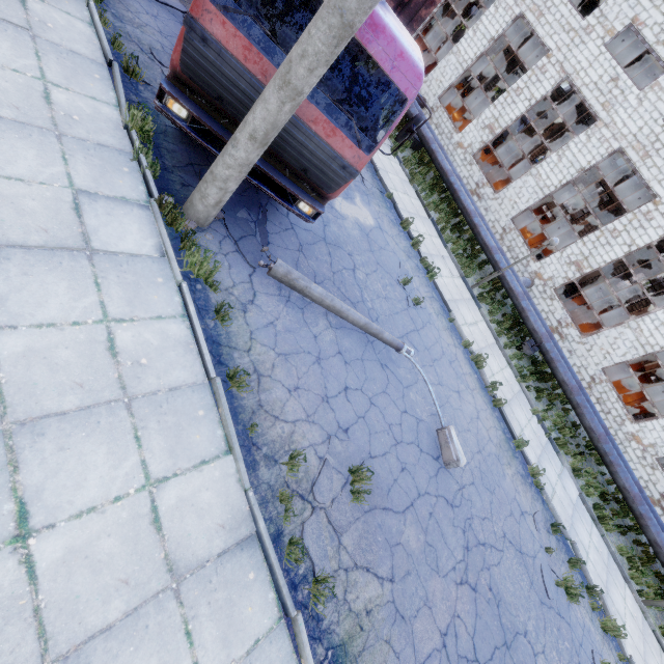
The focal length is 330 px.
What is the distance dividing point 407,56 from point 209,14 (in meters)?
2.60

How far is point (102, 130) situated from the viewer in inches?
206

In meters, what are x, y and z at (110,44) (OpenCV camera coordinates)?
(-4.13, -5.37, 6.19)

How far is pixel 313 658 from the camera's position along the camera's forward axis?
12.9ft

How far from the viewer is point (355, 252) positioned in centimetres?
889

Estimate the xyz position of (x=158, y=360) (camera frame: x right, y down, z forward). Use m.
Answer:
(-2.22, 0.37, 4.25)

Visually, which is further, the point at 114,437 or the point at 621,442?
the point at 621,442

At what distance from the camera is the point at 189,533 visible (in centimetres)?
364

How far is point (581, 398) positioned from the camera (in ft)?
44.2

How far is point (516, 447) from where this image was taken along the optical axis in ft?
33.4

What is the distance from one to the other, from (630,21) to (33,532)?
81.8 ft

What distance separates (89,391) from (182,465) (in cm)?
130

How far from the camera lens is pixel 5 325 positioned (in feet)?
11.1

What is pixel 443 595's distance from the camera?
5.70 meters

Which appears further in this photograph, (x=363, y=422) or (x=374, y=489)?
(x=363, y=422)

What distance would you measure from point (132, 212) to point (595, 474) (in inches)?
684

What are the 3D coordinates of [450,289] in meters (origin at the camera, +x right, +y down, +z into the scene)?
(4.47, -1.58, 12.49)

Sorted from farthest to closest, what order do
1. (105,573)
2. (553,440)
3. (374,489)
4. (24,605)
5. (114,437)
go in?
1. (553,440)
2. (374,489)
3. (114,437)
4. (105,573)
5. (24,605)

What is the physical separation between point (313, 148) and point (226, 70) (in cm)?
146

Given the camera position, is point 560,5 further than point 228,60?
Yes

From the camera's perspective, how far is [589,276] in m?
30.1

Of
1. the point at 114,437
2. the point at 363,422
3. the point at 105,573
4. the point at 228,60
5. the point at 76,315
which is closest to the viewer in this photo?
the point at 105,573

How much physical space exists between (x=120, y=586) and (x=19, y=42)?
24.4 feet
